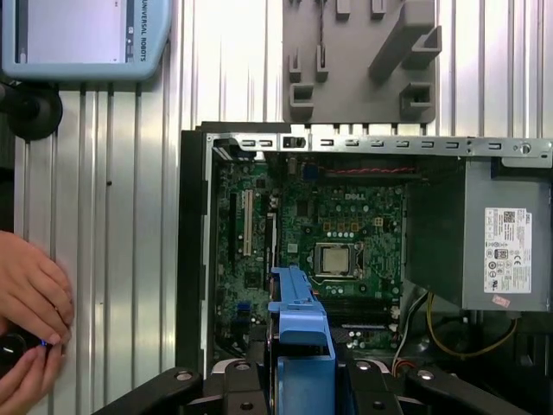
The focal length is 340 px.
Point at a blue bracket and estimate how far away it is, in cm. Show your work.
Position in the image: (306, 376)
Edge pixels: (280, 343), (330, 338)
Apparent span = √((330 − 280)² + (343 − 338)²) = 50 px
Actual span ≈ 2.0 cm
Distance = focal length × actual span ÷ apparent span = 340 × 2.0 ÷ 50 = 13.6 cm
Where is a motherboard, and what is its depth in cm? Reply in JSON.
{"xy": [339, 229], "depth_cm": 45.7}
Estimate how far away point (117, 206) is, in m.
0.49
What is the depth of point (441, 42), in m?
0.43
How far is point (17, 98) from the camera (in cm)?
44.3
